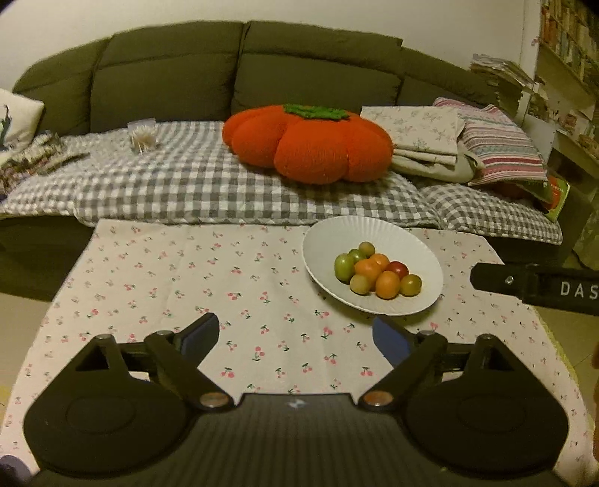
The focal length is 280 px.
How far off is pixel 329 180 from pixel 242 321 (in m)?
0.29

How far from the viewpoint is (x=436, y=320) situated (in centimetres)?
35.4

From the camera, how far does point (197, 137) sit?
69.0cm

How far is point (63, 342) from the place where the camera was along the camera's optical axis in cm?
24.8

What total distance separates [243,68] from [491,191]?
2.973ft

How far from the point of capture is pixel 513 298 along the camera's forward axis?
0.40 m

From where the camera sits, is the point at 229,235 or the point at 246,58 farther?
the point at 246,58

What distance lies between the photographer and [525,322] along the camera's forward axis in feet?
1.15

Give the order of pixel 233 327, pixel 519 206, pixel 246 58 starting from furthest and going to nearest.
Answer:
pixel 246 58, pixel 519 206, pixel 233 327

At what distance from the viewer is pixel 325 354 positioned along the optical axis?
0.30 m

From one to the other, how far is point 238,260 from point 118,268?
0.19m

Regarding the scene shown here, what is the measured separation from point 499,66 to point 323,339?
1.34 meters

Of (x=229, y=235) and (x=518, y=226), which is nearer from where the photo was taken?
(x=229, y=235)

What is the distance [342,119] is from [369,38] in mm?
603

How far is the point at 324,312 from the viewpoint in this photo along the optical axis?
13.87 inches

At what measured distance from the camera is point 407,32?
88.5 centimetres

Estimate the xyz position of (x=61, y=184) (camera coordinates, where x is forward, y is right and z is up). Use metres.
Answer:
(0.443, -0.520, 0.151)

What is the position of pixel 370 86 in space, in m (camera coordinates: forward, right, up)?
(0.838, 0.264, 0.585)

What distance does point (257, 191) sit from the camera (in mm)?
486

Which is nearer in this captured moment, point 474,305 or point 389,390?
point 389,390

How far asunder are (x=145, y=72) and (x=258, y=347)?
1006 mm

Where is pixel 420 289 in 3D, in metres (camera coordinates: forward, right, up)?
(0.355, 0.171, -0.050)

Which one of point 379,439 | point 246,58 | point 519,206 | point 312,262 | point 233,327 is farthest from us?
point 246,58
